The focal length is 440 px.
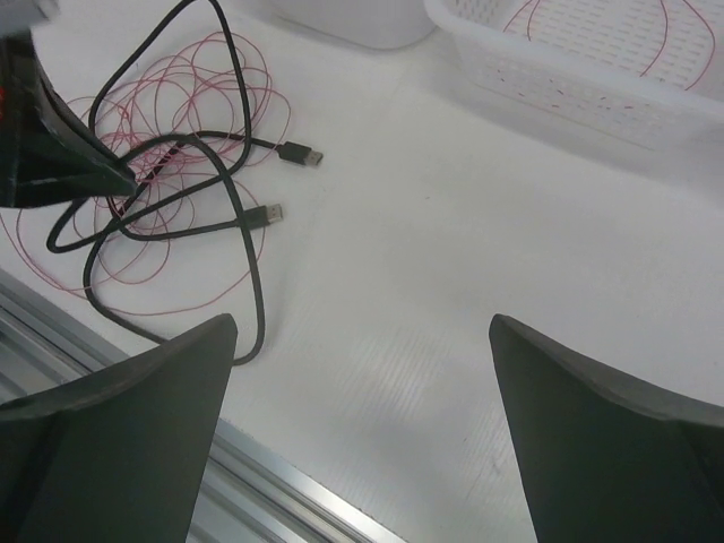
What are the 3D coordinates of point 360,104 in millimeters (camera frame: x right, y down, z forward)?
(-3, -175, 447)

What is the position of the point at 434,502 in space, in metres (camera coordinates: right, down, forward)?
(0.055, 0.172, 0.335)

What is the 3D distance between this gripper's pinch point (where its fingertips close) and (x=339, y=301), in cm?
24.3

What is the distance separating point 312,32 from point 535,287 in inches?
14.19

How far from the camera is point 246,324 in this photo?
0.401 m

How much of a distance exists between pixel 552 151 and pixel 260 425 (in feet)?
1.164

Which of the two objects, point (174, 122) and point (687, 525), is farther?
point (174, 122)

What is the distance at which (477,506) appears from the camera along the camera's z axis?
33.0 centimetres

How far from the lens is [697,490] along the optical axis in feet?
0.191

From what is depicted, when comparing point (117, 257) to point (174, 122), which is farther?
point (174, 122)

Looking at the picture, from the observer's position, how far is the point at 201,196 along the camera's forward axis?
1.465 ft

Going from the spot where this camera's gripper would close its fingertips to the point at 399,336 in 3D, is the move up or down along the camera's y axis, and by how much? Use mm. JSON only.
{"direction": "down", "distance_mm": 33}

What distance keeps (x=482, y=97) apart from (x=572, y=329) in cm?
23.4

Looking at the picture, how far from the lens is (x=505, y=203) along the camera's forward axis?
393 millimetres

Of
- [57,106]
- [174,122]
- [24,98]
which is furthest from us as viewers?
[174,122]

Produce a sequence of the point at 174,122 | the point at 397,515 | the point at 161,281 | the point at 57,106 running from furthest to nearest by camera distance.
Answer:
the point at 174,122, the point at 161,281, the point at 397,515, the point at 57,106

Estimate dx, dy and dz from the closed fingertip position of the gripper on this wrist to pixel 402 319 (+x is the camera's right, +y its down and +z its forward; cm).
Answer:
(3.5, 1.8, 22.9)

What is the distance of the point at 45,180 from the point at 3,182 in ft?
0.071

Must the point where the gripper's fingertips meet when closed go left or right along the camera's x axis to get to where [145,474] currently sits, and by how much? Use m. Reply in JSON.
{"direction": "left", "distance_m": 0.044}

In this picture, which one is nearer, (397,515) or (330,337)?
(397,515)

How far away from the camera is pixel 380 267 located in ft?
1.295

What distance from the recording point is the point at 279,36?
0.488 meters

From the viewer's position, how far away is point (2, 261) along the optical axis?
46.5cm

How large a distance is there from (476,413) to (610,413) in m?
0.287

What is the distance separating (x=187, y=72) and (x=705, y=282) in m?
0.547

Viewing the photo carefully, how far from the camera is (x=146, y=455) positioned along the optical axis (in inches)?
3.57

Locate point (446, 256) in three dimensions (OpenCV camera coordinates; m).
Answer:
(0.073, -0.019, 0.388)
